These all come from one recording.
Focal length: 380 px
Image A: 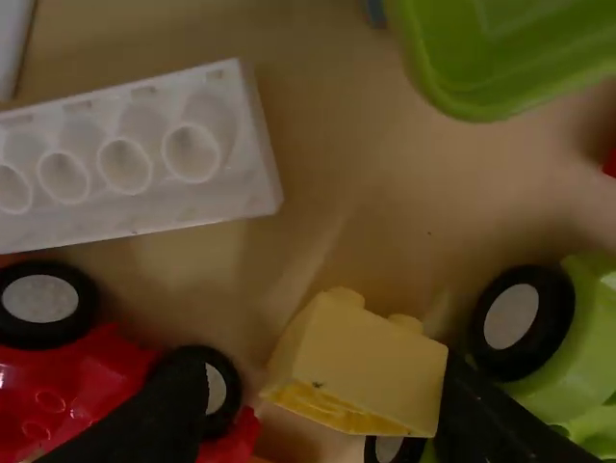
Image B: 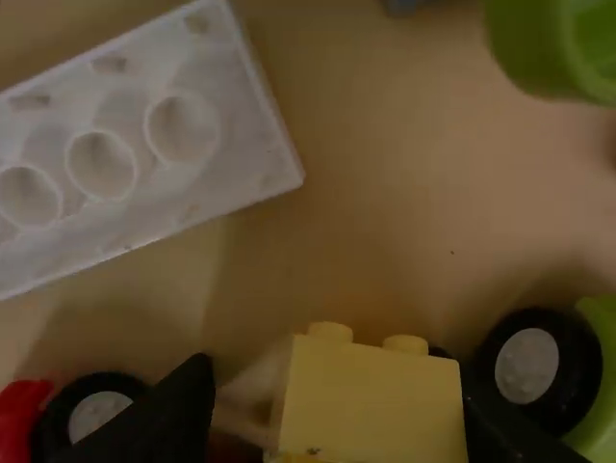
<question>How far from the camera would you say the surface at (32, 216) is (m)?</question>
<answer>about 0.081 meters</answer>
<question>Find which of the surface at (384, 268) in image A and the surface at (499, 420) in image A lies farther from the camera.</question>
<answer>the surface at (384, 268) in image A</answer>
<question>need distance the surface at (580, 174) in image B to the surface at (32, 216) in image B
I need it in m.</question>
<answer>about 0.119 meters</answer>
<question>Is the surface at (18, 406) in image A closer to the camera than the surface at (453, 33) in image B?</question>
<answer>no</answer>
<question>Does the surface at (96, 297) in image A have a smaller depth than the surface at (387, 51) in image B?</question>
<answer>no</answer>
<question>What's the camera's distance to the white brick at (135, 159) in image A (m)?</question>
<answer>about 0.085 meters</answer>
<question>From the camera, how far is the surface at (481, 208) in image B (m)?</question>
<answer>about 0.083 meters</answer>
